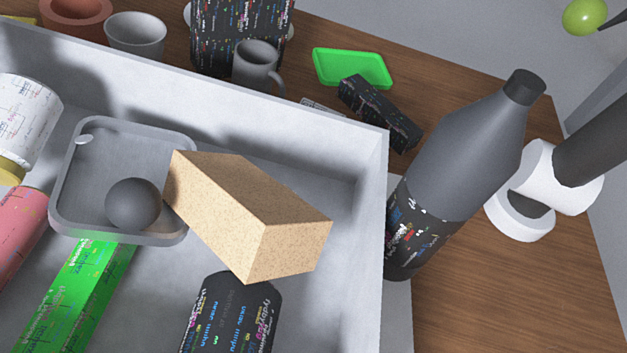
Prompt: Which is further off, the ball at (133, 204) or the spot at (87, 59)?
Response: the spot at (87, 59)

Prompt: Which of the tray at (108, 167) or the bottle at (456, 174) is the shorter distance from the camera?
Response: the bottle

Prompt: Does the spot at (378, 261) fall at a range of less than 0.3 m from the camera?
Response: no

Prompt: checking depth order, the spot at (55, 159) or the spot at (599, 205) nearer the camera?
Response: the spot at (55, 159)

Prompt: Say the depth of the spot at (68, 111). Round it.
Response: 0.59 m

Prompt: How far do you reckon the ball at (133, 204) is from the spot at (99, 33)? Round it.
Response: 0.42 m

